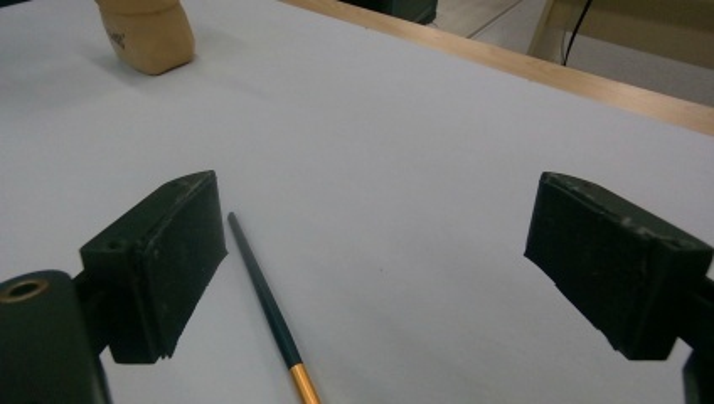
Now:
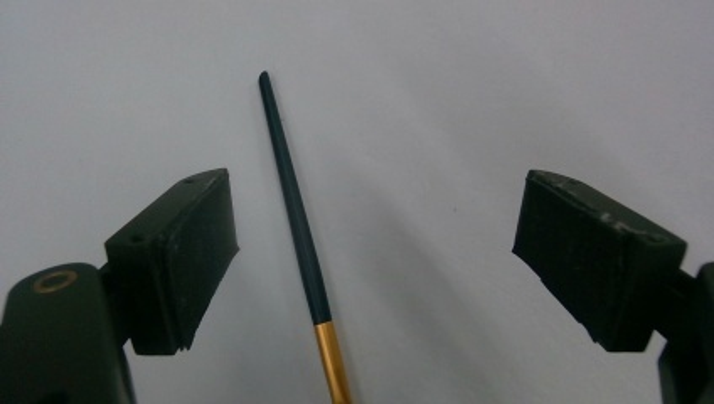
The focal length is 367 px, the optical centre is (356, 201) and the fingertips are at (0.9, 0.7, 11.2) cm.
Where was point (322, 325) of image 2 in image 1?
[298, 366]
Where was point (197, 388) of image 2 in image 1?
out of view
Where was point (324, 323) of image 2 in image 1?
[300, 364]
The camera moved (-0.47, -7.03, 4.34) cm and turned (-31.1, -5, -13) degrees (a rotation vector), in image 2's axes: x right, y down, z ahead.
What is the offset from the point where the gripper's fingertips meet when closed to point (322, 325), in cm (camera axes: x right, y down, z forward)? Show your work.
Same point in image 1: (298, 366)
Lens distortion: small
With the camera's turn undone = (298, 366) rotated by (31.1, 5, 13) degrees = (323, 145)
Parallax in y = 145 − 325 = -180 px
Pixels from centre = 145 − 201 = -56 px
Depth = (focal length × move down − pixels from centre × move ahead) ÷ parallax = (367 × (-7.03) − (-56) × 4.34) ÷ (-180) = (-2580.01 − (-243.04)) ÷ (-180) = -2336.97 ÷ (-180) = 13.0 cm
Right of the camera = (x − centre x) × depth ÷ focal length = (322 − 356) × 13.0 ÷ 367 = -1.2 cm
Down from the camera = (y − centre y) × depth ÷ focal length = (325 − 201) × 13.0 ÷ 367 = 4.4 cm
From the fingertips = (right, down, depth) − fingertips = (-1.2, 4.4, 13.0) − (0.9, 0.7, 11.2) = (-2.1, 3.7, 1.8) cm
Between the fingers? no
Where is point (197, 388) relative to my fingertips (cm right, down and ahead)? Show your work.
Same point in image 1: out of view, so can't triangulate
Estimated depth ≈ 13.6 cm
Right of the camera = (x − centre x) × depth ÷ focal length = (197 − 356) × 13.6 ÷ 367 = -5.9 cm
Down from the camera = (y − centre y) × depth ÷ focal length = (388 − 201) × 13.6 ÷ 367 = 6.9 cm
From the fingertips = (right, down, depth) − fingertips = (-5.9, 6.9, 13.6) − (0.9, 0.7, 11.2) = (-6.8, 6.2, 2.4) cm
Between the fingers? no
